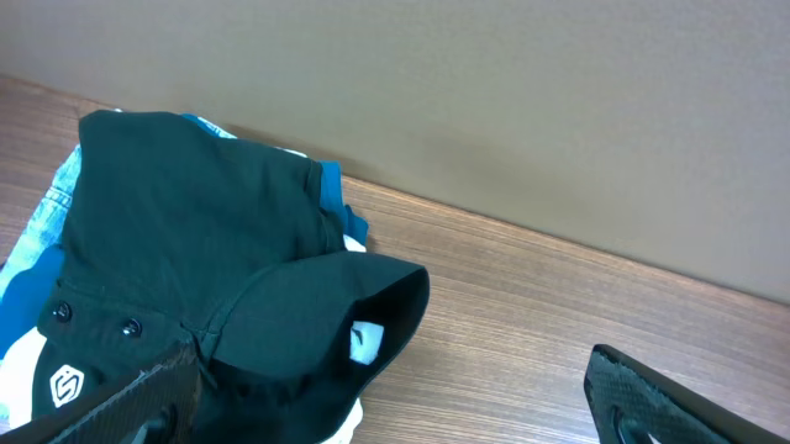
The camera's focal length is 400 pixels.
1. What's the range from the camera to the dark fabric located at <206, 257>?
It's roughly 22.8 cm from the lens.
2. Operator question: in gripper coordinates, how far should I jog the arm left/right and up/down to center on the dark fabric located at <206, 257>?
The gripper should go 10.8 cm to the left and 4.6 cm down.
